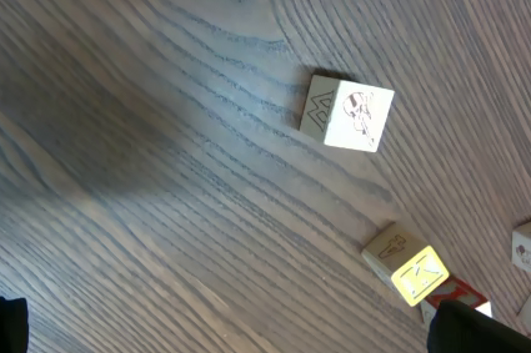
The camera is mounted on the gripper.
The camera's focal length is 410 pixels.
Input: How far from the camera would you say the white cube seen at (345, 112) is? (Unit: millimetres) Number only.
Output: 187
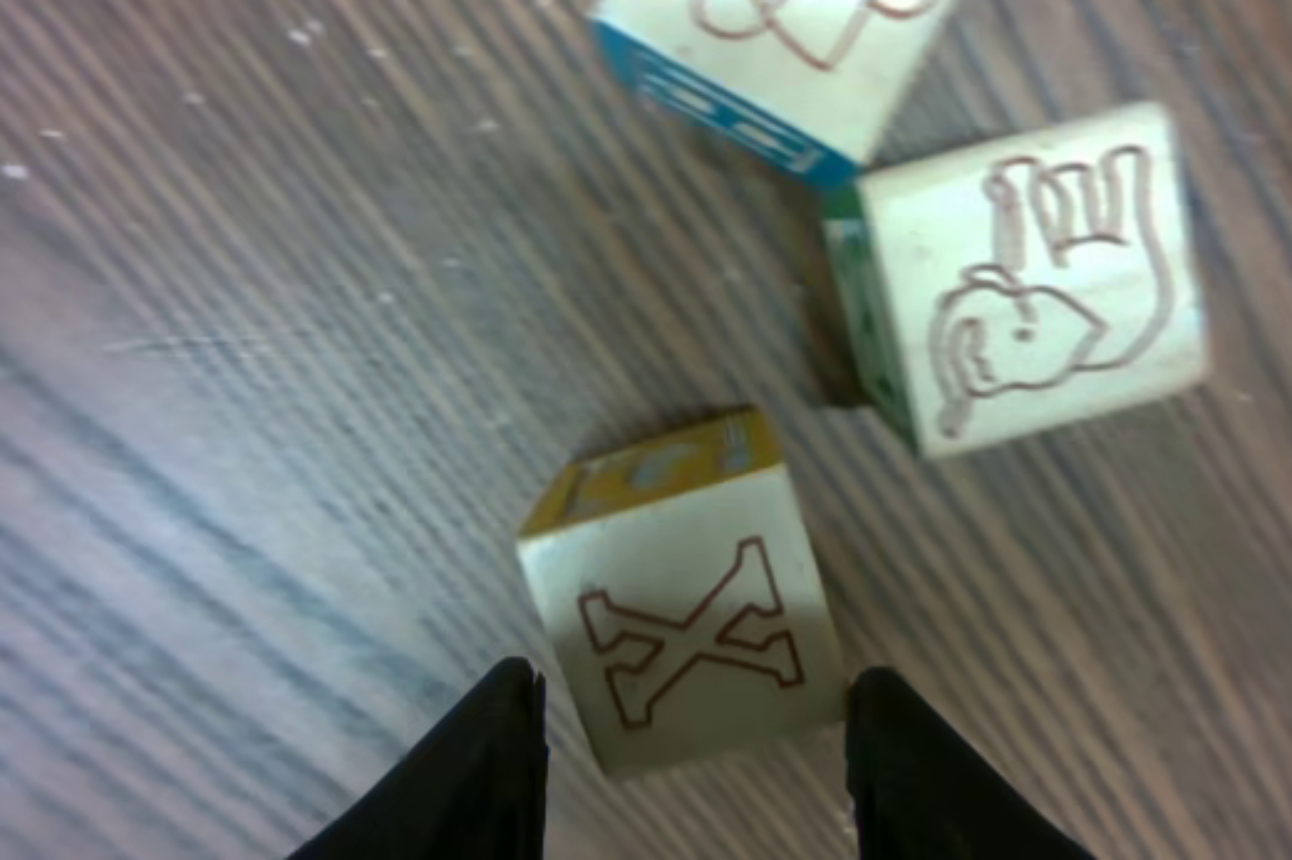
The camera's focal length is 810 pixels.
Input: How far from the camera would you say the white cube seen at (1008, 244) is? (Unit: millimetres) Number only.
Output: 78
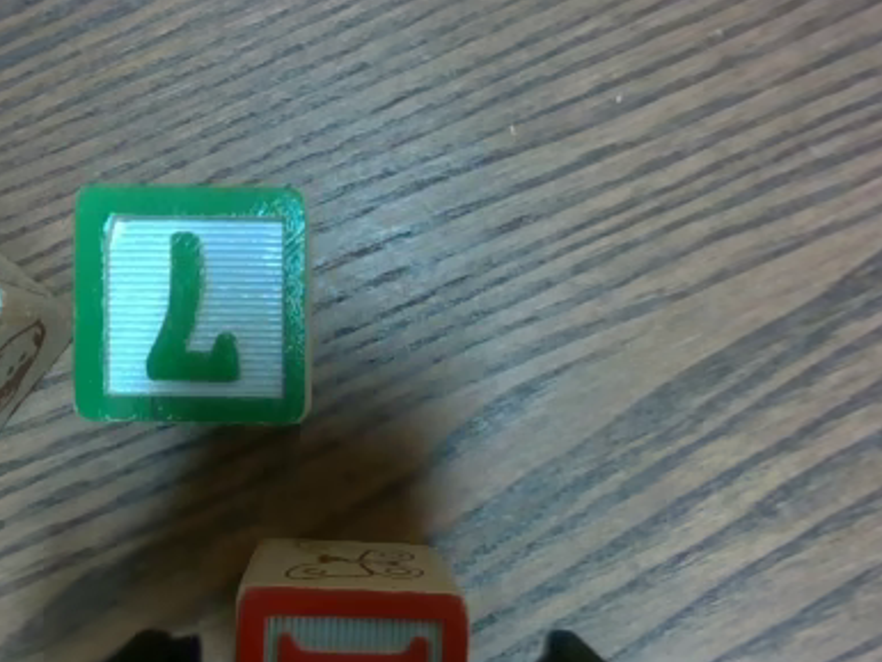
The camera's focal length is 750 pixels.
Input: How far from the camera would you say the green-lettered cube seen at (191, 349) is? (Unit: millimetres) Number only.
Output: 94
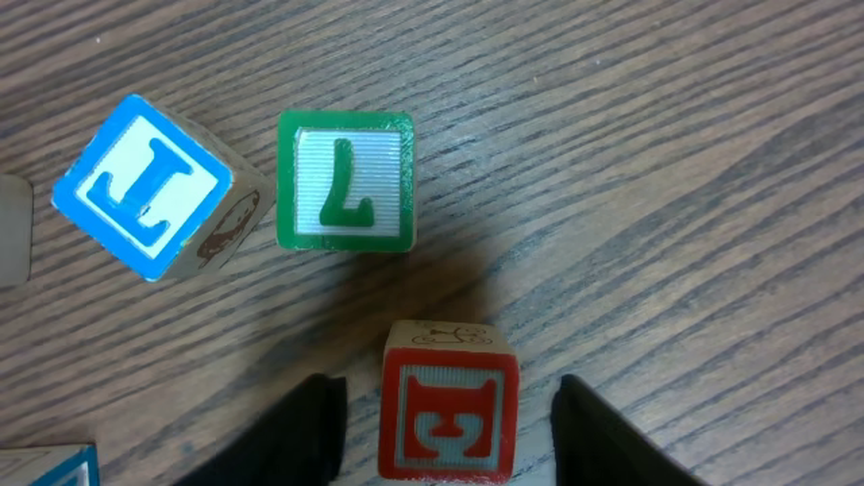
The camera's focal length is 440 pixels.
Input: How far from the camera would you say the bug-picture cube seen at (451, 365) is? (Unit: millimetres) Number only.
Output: 94
